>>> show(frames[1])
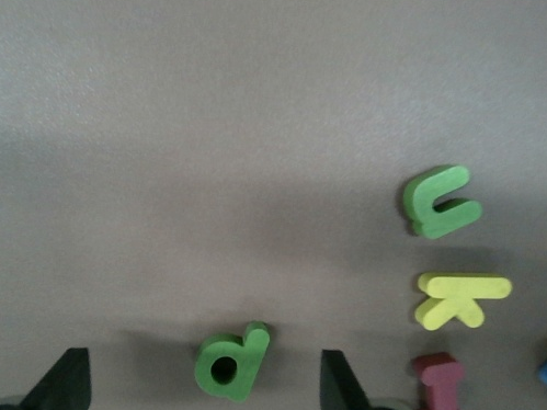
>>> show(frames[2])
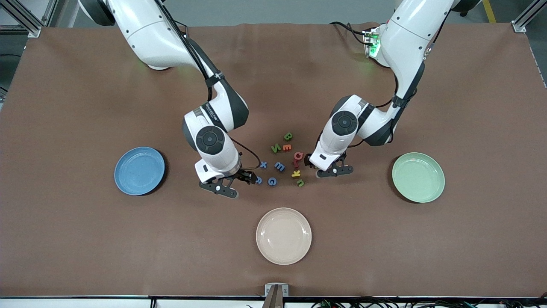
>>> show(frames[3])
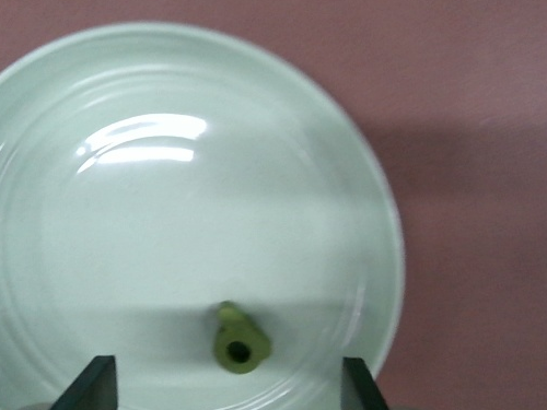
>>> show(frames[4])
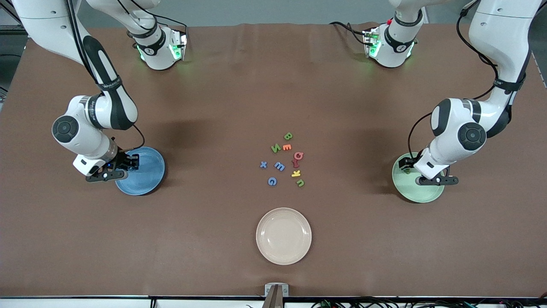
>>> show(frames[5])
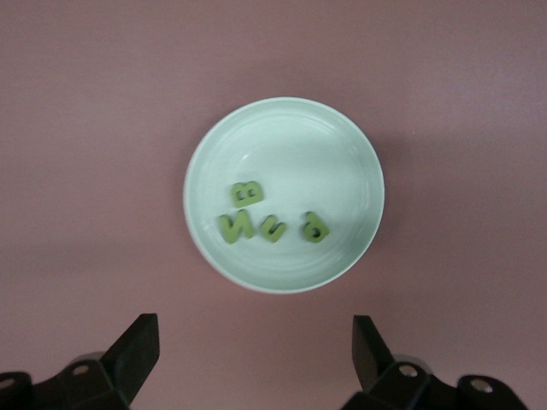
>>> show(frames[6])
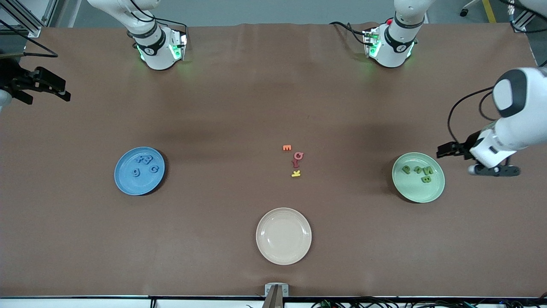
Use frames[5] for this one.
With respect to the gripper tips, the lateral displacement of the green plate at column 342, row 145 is 0.078 m right.
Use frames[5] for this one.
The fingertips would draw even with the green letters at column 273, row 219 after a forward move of 0.194 m.
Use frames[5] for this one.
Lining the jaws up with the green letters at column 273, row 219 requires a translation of 0.007 m right and 0.033 m up.
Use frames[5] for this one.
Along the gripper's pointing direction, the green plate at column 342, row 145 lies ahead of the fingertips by 0.188 m.
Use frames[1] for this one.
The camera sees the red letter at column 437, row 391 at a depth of 0.171 m.
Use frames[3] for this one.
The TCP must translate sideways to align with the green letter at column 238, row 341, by 0.002 m right.
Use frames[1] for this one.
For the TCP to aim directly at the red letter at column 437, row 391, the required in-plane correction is 0.094 m right and 0.009 m down.
